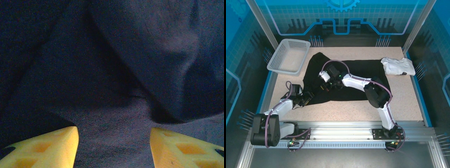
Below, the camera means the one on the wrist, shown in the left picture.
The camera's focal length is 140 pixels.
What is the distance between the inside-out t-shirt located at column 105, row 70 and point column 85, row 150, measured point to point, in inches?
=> 2.3 in.
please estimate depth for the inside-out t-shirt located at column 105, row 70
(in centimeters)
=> 8.9 cm.
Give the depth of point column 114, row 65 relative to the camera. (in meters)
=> 0.092 m.
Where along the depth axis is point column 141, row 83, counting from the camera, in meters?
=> 0.106 m.
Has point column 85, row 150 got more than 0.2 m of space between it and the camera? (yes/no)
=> No.
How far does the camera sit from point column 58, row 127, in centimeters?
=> 8.5 cm.
